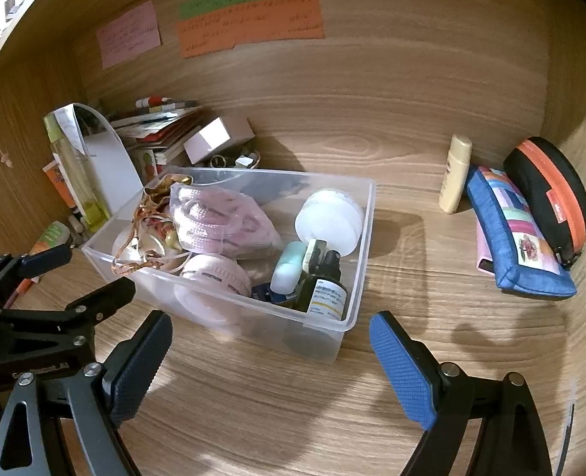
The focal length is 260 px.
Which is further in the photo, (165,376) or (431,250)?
(431,250)

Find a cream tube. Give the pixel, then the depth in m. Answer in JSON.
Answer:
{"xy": [456, 172], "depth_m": 0.271}

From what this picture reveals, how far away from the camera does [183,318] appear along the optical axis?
0.232 m

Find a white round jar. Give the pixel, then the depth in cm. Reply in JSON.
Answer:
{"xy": [329, 216], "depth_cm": 24.4}

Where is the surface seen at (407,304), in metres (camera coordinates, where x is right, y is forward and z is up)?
(0.106, 0.224, -0.061)

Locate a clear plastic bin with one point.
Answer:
(364, 233)

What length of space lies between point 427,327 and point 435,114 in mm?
257

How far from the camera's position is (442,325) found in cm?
20.2

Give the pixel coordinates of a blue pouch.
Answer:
(518,233)

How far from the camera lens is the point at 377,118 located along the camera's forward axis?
0.309m

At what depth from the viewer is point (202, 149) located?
0.318 meters

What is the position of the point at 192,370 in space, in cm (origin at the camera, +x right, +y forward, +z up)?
(-8.3, 19.1, -11.2)

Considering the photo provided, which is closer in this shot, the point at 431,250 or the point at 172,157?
the point at 431,250

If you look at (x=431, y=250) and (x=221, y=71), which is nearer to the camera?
(x=431, y=250)

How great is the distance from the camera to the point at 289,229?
0.310 meters

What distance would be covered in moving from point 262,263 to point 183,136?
210 mm

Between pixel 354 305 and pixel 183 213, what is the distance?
6.02 inches

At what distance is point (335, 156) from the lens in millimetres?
361

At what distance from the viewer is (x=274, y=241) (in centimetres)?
26.8

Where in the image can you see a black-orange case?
(552, 194)

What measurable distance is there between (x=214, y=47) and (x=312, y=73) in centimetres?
14.1

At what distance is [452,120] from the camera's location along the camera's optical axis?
27.5 cm

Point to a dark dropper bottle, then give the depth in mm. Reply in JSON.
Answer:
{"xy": [327, 288], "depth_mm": 195}
